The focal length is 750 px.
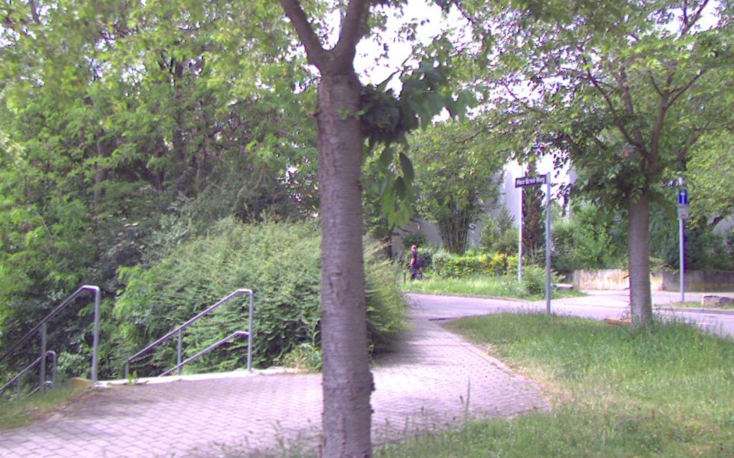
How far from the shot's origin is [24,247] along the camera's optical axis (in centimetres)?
1419

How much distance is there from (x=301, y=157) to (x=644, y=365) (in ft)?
21.6

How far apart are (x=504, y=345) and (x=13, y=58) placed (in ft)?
24.9

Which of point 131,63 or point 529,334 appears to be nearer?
point 131,63

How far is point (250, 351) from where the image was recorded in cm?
977

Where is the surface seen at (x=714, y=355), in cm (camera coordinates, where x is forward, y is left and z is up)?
(913, -382, -138)

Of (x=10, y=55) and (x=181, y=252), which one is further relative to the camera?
(x=181, y=252)

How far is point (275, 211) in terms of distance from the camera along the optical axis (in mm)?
11666

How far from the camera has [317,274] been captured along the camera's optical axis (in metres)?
9.67

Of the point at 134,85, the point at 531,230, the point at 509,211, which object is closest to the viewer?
the point at 134,85

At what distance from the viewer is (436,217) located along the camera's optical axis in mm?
34835

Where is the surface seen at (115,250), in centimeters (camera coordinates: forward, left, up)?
(1440, 504, -42)

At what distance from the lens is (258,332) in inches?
365

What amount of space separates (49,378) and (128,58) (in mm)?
12499

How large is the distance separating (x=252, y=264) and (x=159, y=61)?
17.5 feet

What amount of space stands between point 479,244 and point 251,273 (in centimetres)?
2518

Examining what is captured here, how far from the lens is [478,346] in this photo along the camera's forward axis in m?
11.0

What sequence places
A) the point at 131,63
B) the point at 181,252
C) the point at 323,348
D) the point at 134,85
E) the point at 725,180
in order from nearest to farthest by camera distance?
the point at 131,63 → the point at 323,348 → the point at 181,252 → the point at 134,85 → the point at 725,180

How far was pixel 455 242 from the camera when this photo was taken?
35563mm

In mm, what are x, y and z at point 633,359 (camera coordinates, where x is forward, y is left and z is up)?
(8818, -2873, -1395)

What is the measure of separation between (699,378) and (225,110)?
540 centimetres

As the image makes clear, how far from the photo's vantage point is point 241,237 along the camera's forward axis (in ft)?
37.6

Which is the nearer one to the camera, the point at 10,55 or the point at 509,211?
the point at 10,55
